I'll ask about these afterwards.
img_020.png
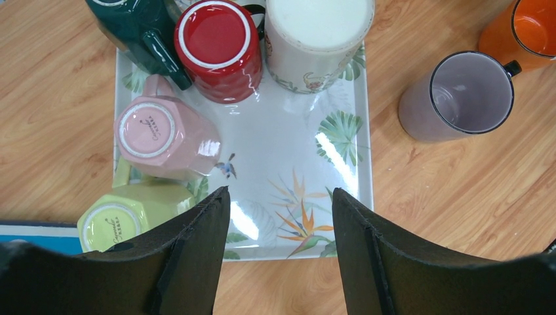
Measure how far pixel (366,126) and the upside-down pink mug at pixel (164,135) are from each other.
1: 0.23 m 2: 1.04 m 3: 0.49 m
1
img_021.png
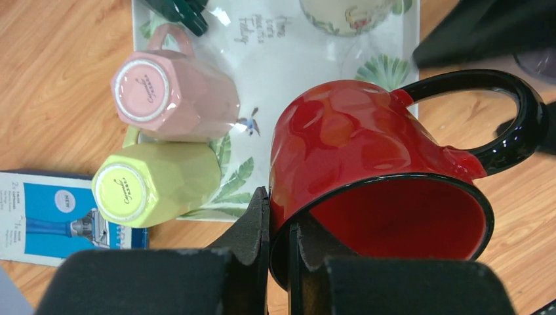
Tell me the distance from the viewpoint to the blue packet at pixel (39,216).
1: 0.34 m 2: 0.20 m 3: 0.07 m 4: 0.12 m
1
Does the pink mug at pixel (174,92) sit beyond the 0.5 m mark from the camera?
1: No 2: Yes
1
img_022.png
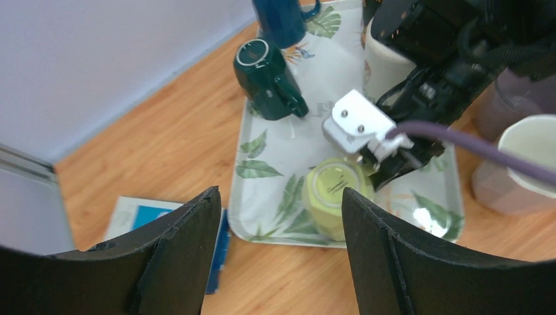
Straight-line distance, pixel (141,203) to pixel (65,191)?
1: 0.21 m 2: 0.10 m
1
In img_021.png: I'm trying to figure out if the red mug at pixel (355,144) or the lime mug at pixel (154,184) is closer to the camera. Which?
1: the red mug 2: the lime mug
1
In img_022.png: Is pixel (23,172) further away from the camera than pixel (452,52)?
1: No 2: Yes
2
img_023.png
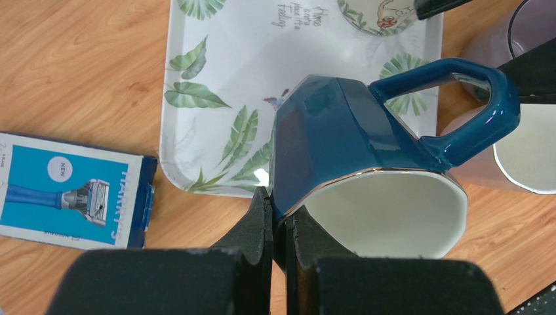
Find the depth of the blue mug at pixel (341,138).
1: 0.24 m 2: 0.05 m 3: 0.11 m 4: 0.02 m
3
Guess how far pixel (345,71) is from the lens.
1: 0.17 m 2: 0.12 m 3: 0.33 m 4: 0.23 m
3
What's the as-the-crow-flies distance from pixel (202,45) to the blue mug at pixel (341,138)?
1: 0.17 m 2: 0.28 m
2
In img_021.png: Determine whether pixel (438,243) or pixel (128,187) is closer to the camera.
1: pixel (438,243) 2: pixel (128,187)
1
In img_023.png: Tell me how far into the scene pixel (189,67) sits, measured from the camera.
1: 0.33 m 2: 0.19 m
1
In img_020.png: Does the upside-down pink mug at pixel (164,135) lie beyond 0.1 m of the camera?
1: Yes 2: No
1
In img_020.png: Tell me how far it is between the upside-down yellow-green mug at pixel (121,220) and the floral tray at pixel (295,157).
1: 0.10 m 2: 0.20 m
2
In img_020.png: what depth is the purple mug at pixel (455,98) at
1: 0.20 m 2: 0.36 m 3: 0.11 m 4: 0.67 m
2
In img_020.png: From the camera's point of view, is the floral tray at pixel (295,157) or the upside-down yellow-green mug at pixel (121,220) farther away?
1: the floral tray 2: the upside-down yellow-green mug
1
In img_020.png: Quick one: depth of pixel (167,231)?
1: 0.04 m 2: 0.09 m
2
